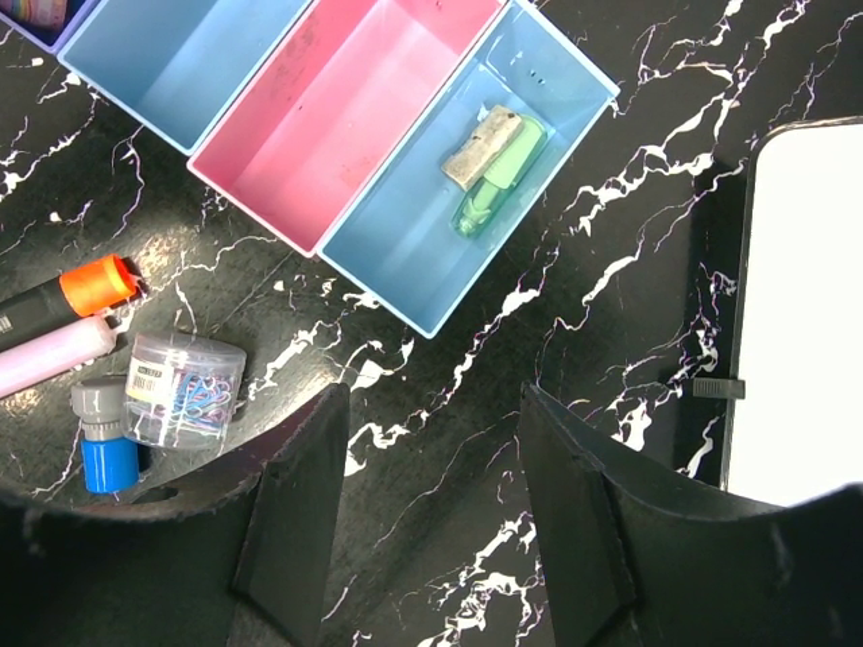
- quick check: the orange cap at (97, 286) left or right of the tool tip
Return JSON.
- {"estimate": "left"}
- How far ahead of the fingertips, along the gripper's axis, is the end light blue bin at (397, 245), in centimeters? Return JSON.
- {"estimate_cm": 17.7}
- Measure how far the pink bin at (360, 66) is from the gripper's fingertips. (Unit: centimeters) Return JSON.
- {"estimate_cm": 25.9}
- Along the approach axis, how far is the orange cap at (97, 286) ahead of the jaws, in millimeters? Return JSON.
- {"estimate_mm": 134}
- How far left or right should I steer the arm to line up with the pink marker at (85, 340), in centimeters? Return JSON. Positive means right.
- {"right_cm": -20.4}
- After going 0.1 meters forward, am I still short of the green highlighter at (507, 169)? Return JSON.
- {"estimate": true}
